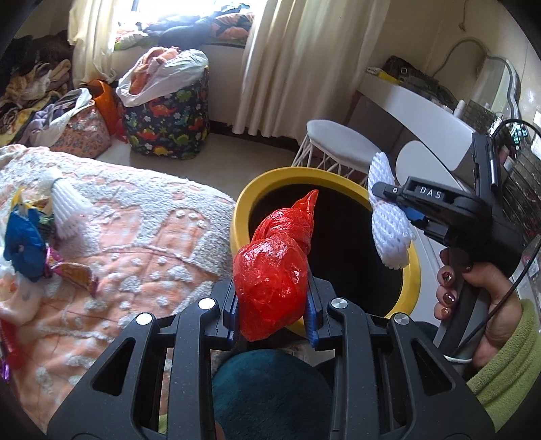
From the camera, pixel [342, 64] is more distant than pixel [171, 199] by 61 cm.
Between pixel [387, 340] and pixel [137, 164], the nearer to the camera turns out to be pixel [387, 340].
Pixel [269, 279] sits 9 cm from the camera.
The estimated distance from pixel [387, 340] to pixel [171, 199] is 27 cm.
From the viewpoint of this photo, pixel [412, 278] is 23 cm away.
